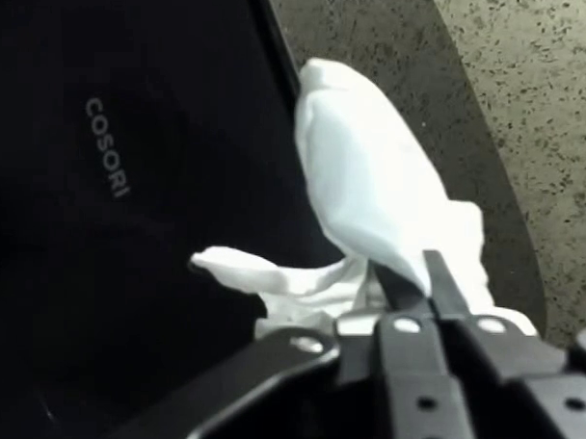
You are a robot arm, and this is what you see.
The photo places the fryer near (x=97, y=267) at a depth of 23.8 centimeters.
Looking through the camera, the tissue near (x=366, y=170) is about 15.4 centimeters away.
Of the spot at pixel (x=392, y=426) and the spot at pixel (x=66, y=233), the one farther from the camera is the spot at pixel (x=66, y=233).
Out of the spot at pixel (x=64, y=431) and the spot at pixel (x=462, y=144), closest to the camera is the spot at pixel (x=64, y=431).
